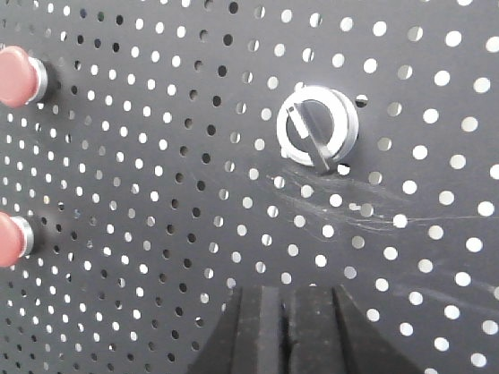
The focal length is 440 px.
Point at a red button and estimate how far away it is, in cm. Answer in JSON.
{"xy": [19, 76], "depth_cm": 29.8}
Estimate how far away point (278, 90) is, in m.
0.232
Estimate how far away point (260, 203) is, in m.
0.243
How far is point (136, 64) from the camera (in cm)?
27.1
